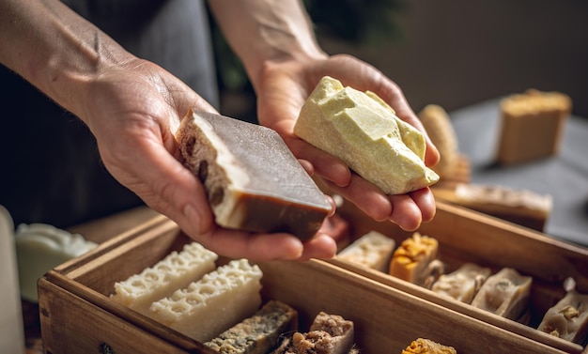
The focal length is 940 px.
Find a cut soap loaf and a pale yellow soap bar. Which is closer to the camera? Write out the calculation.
Cut soap loaf: at (251, 177), depth: about 48.1 cm
Pale yellow soap bar: at (365, 136), depth: about 55.2 cm
Compare the depths: 48.1 < 55.2
Closer to the camera: cut soap loaf
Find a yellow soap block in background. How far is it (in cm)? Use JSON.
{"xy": [532, 126], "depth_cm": 93.6}
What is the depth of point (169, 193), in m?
0.473
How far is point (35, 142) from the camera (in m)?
0.745
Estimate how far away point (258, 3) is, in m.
0.744
